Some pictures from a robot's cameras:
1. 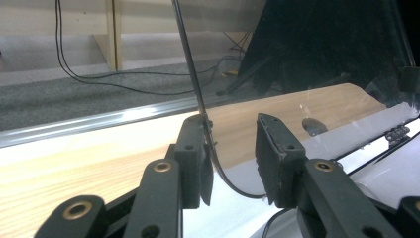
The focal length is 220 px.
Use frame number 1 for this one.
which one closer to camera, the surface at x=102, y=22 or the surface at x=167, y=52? the surface at x=102, y=22
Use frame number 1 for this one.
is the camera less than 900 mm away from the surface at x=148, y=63 nope
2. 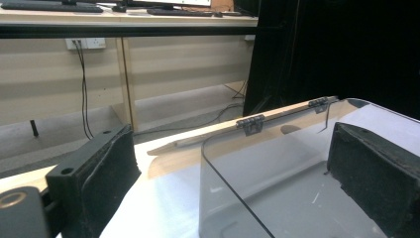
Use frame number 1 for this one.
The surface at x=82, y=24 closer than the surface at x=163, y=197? nope
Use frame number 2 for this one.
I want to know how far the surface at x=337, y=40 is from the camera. 1169 mm
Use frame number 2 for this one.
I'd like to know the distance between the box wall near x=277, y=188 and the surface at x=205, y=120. 1455 mm
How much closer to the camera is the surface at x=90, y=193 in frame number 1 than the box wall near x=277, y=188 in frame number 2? 64 mm
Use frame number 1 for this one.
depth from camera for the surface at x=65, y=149 215 mm
